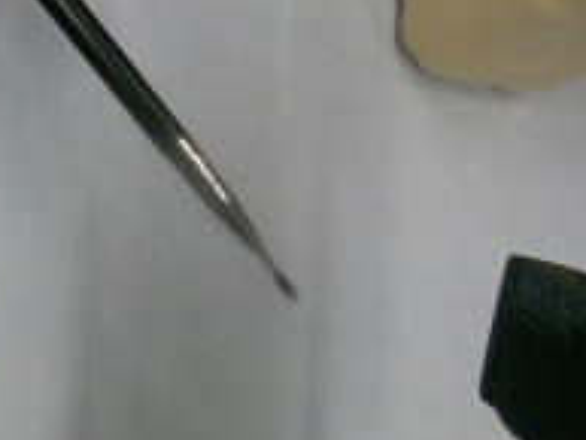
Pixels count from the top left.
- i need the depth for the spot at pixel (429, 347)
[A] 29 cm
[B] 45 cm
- A
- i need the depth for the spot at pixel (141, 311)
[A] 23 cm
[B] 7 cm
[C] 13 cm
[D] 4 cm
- A
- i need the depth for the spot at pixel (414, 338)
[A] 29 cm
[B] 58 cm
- A
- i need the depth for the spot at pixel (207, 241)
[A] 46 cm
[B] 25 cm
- B
